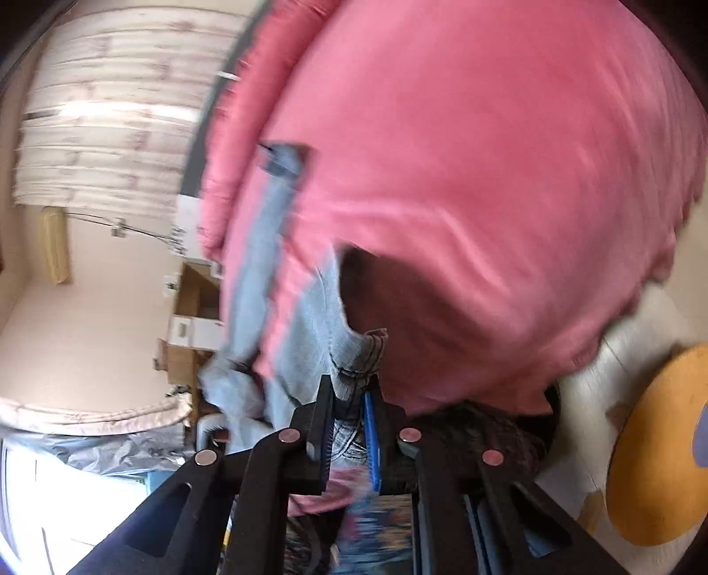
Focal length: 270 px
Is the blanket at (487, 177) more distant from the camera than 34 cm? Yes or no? No.
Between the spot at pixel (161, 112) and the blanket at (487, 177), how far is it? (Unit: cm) Approximately 216.7 cm.
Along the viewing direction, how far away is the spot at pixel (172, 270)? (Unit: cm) Approximately 213.9 cm.
